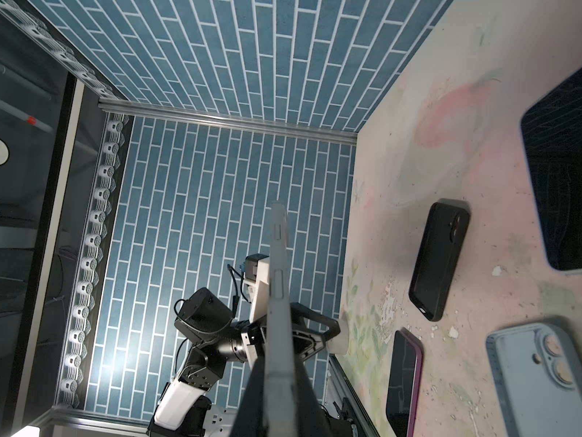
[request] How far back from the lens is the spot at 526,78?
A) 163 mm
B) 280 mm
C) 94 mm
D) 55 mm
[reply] B)
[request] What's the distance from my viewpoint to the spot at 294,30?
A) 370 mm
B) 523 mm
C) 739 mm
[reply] B)
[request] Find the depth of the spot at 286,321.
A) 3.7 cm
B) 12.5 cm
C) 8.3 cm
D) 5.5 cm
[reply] C)
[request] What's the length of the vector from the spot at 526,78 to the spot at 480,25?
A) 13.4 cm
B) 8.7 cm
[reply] A)
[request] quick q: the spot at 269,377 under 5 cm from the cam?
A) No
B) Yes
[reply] A)
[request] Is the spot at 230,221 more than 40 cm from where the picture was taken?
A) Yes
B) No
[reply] A)
